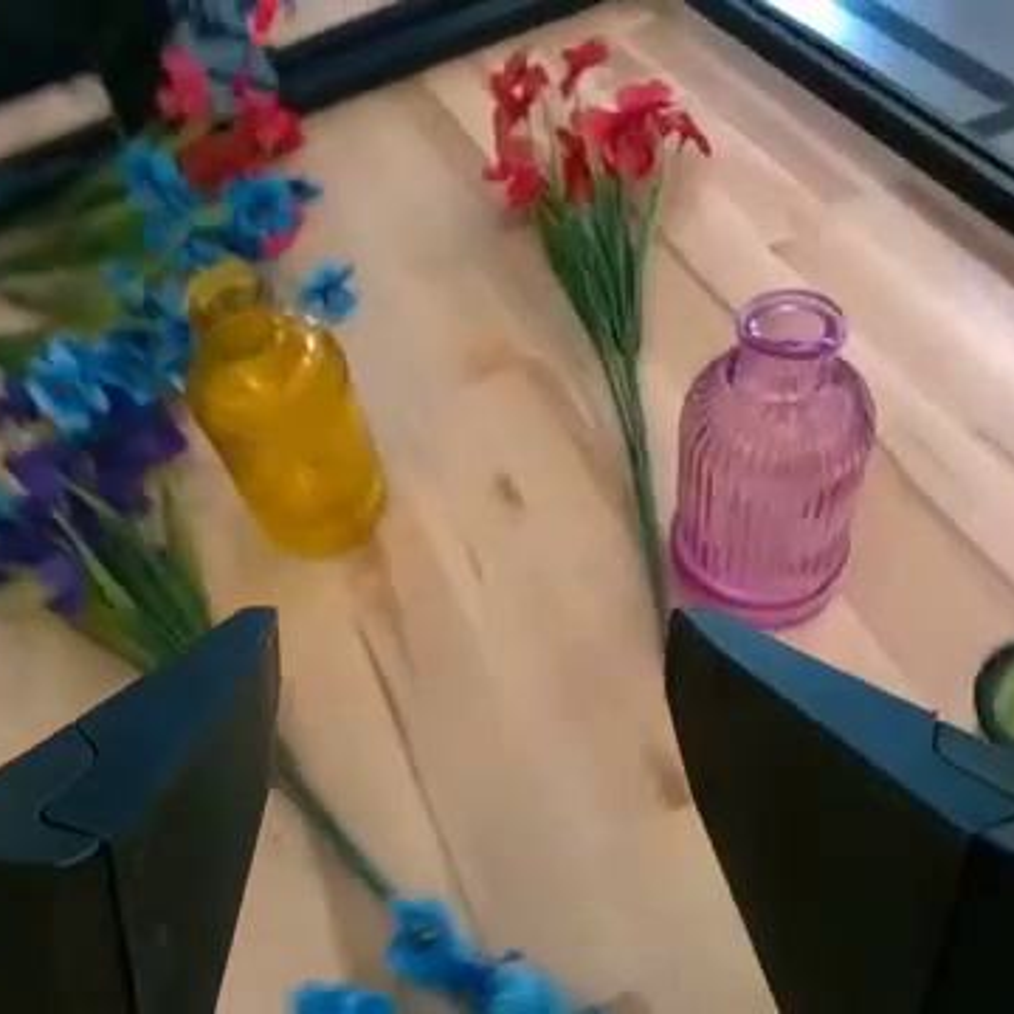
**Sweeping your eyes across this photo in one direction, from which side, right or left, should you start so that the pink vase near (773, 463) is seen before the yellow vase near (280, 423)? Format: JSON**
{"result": "right"}

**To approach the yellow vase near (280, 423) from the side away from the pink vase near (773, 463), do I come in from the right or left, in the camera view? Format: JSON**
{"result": "left"}

